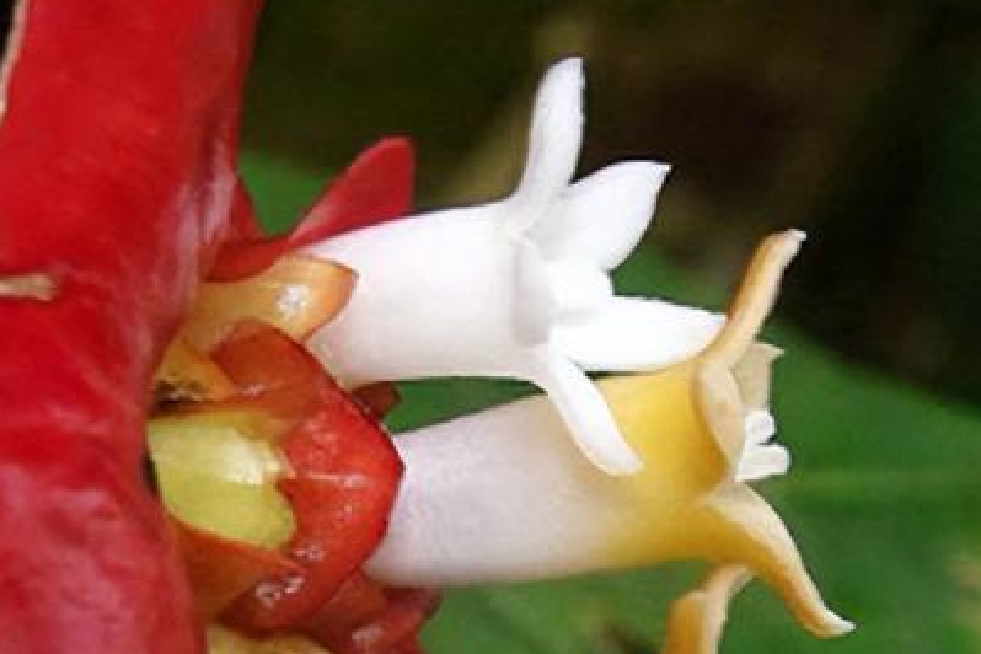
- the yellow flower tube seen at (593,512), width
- Close to 0.006 m.
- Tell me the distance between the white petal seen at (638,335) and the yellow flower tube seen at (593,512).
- Straight line: 0.006 m.
